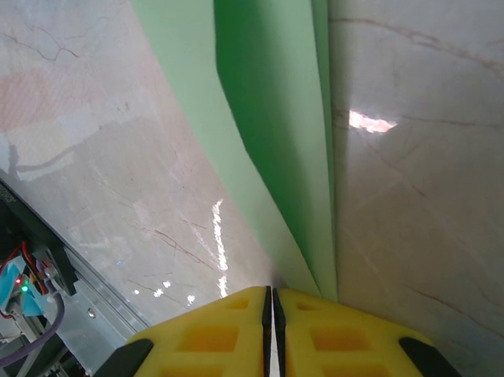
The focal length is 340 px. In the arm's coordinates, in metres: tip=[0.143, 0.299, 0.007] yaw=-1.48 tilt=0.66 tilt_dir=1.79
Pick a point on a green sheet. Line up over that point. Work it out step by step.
Green sheet: at (282, 129)
Spot straight below the gripper: (278, 299)
Error right in the image ≈ 0.003 m
Error up in the image ≈ 0.053 m
Image right, in the arm's axes = (cos(yaw), sin(yaw)) = (cos(-1.48), sin(-1.48)) = (0.091, -0.996)
Image up, in the arm's axes = (-sin(yaw), cos(yaw)) = (0.996, 0.091)
Move = error right × image right + error up × image up = 0.003 × (0.091, -0.996) + 0.053 × (0.996, 0.091) = (0.053, 0.002) m
New position = tip + move = (0.143, 0.299) + (0.053, 0.002) = (0.196, 0.301) m
Distance to move = √(0.053² + 0.002²) = 0.053 m
Lined up to begin with (within 0.02 m)? 0.053 ≥ 0.02, so no
